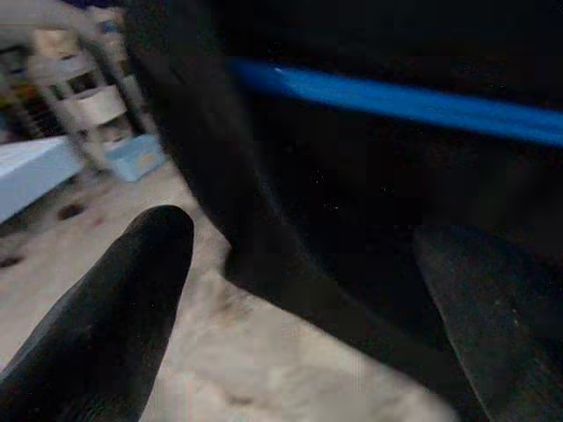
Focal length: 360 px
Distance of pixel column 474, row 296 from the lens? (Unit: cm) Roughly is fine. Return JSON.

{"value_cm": 7}

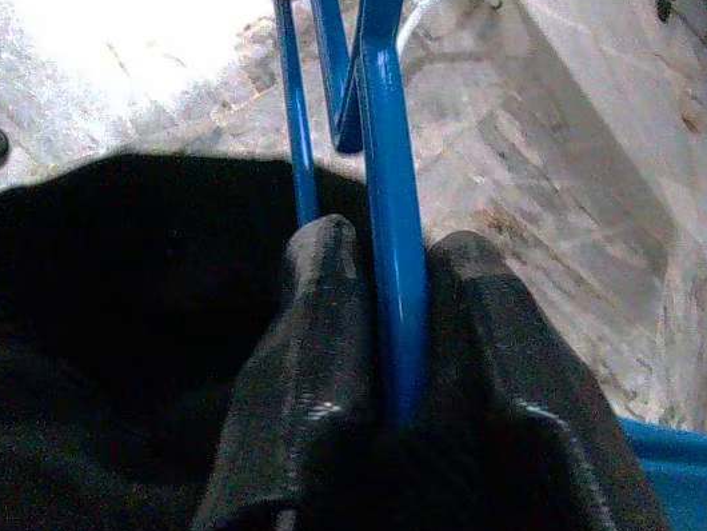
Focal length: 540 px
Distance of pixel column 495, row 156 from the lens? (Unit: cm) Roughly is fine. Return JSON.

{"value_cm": 122}

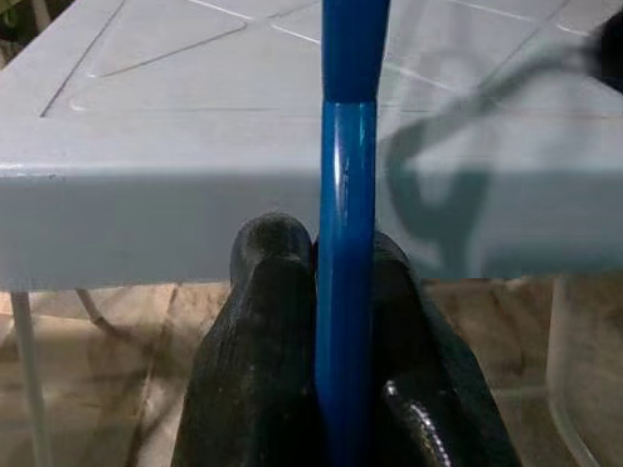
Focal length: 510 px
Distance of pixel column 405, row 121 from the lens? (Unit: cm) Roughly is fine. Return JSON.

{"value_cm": 17}

